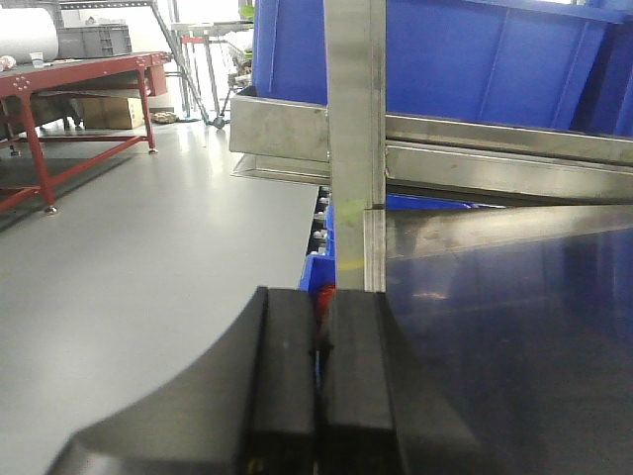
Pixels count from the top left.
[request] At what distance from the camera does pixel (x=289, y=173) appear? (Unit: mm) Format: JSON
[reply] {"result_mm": 617}
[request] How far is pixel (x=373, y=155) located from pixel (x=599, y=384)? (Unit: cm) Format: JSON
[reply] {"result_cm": 33}
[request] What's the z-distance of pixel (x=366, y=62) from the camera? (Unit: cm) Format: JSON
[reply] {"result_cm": 52}
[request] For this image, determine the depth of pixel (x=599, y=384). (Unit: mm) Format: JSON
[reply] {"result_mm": 293}
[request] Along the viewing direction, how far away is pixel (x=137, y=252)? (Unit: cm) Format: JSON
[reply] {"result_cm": 214}
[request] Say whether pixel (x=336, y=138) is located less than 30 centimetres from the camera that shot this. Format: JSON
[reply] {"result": false}
